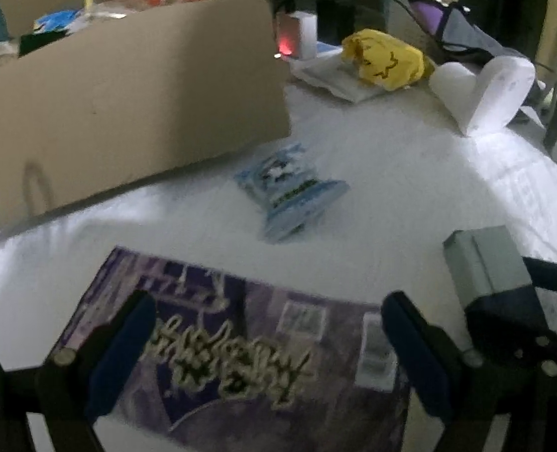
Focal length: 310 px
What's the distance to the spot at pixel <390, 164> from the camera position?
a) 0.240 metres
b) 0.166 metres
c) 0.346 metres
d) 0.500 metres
a) 0.240 metres
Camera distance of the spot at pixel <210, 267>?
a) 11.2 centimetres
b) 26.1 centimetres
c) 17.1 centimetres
c) 17.1 centimetres
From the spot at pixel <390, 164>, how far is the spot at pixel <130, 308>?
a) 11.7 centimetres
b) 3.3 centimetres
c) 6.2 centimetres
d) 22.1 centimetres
d) 22.1 centimetres
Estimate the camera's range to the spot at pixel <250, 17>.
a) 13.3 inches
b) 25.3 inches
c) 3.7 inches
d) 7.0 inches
d) 7.0 inches
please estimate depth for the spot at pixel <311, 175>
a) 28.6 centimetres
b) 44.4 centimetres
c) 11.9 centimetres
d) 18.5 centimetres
d) 18.5 centimetres
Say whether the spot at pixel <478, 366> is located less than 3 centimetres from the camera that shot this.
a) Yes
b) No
b) No
